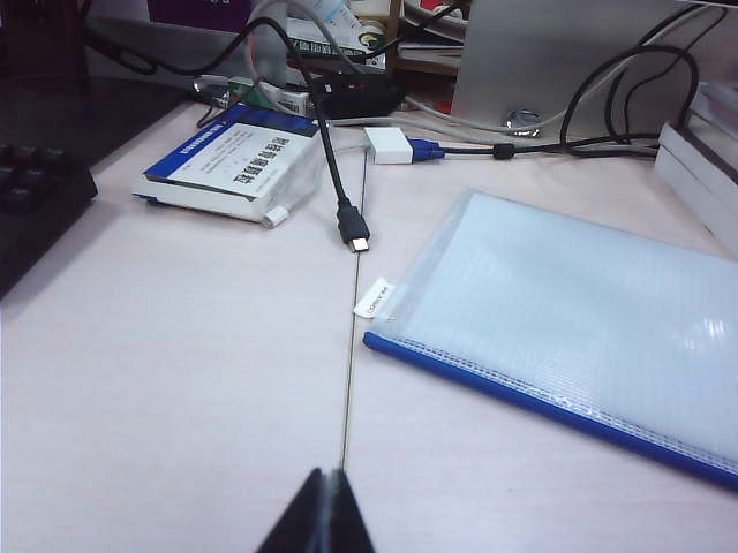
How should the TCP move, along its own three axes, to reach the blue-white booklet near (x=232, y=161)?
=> 4.5 in to the left, 1.8 in down, 14.1 in forward.
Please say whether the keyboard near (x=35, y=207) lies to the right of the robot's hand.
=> No.
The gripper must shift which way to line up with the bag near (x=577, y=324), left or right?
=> Right.
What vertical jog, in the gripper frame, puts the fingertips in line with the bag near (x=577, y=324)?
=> 4.5 in down.
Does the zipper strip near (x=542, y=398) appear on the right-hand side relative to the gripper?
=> Yes.
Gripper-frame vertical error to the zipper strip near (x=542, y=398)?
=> 4.5 in down.
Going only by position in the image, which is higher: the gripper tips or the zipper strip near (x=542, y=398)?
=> The zipper strip near (x=542, y=398).
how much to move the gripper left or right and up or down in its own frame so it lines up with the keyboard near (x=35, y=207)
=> 8.3 in to the left, 1.7 in down.
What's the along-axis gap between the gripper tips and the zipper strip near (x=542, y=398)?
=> 6.0 in.
